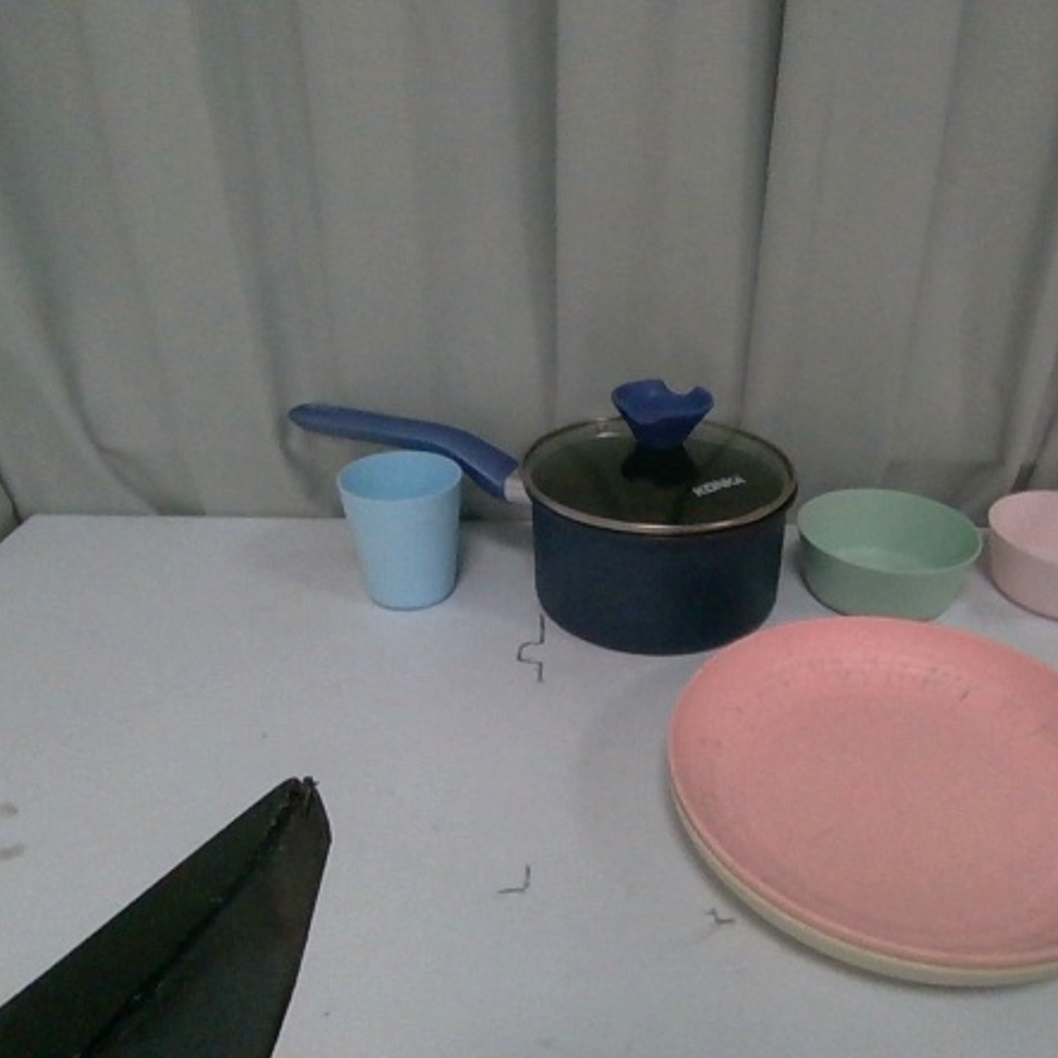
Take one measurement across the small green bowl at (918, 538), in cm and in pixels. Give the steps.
True size ≈ 10.9 cm
Edge pixels: (800, 545), (974, 561)
Apparent size = √((974 − 800)² + (561 − 545)²) = 175 px
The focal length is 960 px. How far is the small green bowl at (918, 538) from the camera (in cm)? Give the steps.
Depth = focal length × true size ÷ apparent size = 960 × 10.9 ÷ 175 = 59.8 cm
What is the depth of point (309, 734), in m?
0.508
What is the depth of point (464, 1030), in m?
0.361
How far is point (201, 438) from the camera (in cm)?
66.7
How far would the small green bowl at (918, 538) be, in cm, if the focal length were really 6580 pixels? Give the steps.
Depth = focal length × true size ÷ apparent size = 6580 × 10.9 ÷ 175 = 409.8 cm
